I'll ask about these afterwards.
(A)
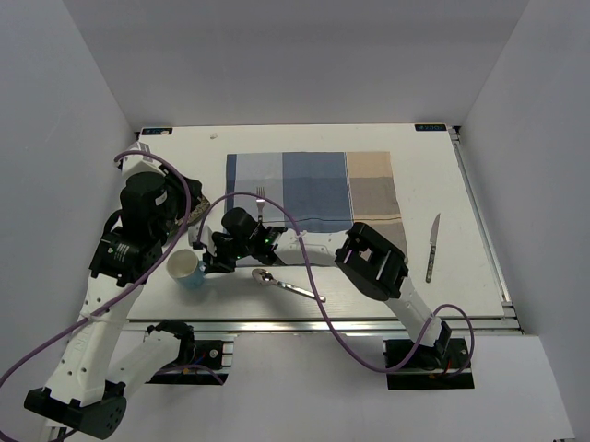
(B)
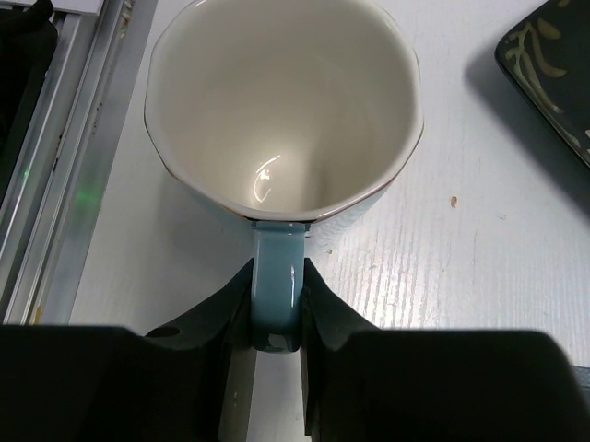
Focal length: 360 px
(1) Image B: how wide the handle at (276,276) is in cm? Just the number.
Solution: 1.5
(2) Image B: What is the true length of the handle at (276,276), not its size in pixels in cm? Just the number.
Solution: 3.8
